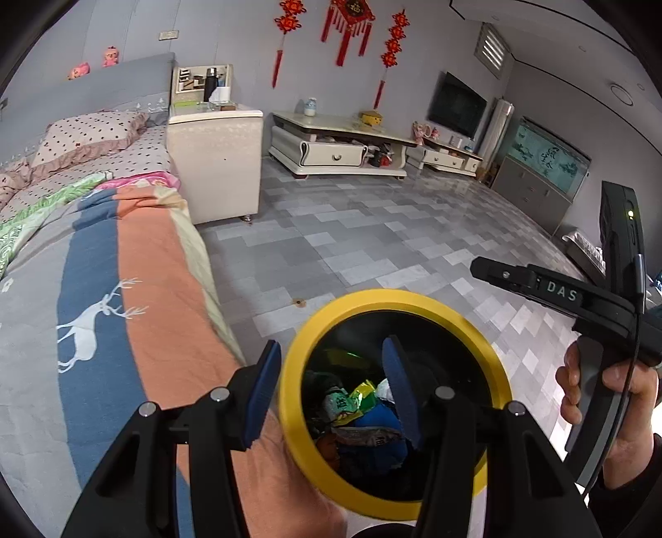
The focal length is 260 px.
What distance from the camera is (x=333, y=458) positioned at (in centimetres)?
32.6

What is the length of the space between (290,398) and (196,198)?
117.3cm

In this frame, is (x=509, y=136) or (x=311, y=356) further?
(x=509, y=136)

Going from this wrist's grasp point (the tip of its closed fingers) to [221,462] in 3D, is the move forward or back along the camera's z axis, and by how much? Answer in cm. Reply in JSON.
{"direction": "back", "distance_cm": 8.1}

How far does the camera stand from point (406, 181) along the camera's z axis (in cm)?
253.3

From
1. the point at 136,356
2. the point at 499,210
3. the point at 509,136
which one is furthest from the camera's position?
the point at 509,136

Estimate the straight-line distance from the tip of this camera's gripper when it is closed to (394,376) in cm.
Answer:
4.0

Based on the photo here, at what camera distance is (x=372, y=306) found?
1.031ft

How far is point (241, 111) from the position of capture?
3.056 feet

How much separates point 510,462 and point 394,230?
1.659 m

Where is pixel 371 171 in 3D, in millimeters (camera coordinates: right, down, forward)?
(375, -1042, 2209)

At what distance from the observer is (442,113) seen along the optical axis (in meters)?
2.915

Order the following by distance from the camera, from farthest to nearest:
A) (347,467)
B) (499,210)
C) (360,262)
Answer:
(499,210) → (360,262) → (347,467)

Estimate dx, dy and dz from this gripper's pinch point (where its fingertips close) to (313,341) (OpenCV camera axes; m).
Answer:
(-0.018, 0.026, 0.125)

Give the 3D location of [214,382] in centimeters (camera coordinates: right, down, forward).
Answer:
(-12.0, 10.2, 22.7)

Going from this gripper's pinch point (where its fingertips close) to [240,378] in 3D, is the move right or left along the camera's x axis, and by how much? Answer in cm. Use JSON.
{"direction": "left", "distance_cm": 3.5}

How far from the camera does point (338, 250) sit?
1.316 m

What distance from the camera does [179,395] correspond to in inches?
7.88

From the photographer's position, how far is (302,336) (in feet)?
0.829

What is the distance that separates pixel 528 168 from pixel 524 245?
7.476 ft

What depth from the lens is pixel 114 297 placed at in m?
0.247

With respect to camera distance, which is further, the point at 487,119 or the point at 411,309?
the point at 487,119

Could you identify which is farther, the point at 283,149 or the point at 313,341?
the point at 283,149

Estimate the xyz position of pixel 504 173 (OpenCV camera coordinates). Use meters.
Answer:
(3.176, -1.988, 3.542)

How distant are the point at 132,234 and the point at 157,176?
13.60 inches

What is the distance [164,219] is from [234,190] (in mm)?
863

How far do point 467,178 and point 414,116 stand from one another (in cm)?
177.0
